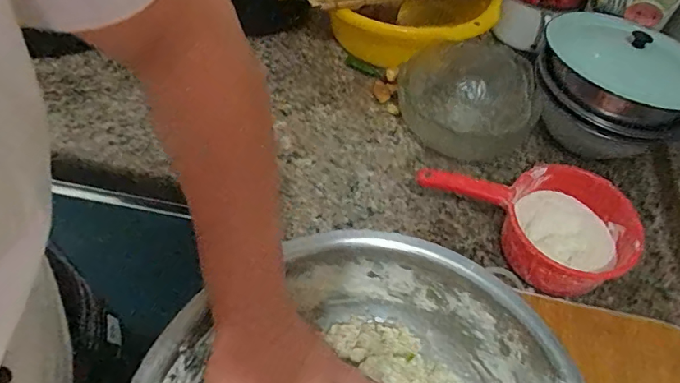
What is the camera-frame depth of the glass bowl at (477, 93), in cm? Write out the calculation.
Edges: (398, 100), (540, 100)
Real span parallel to the image plane ~ 21.0 cm
Span in the image = 540 - 398 = 142 px
Focal length ~ 480 px
Distance = focal length * real span / span in the image = 480 * 21.0 / 142 = 71.0 cm
